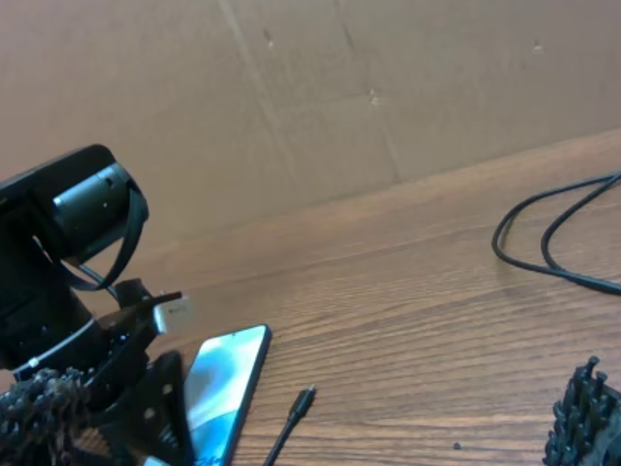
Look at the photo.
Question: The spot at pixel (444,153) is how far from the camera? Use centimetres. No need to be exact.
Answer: 60

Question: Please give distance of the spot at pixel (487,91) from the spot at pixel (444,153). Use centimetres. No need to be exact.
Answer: 9

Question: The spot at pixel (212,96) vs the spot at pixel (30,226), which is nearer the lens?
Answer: spot at pixel (30,226)

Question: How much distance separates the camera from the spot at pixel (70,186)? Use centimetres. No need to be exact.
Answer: 31

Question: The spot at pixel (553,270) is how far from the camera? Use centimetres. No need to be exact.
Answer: 37

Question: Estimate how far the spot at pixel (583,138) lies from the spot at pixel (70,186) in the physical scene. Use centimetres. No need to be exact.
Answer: 52

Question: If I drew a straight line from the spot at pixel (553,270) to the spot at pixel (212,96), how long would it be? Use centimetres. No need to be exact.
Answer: 49

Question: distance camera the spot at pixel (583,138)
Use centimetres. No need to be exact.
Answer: 54

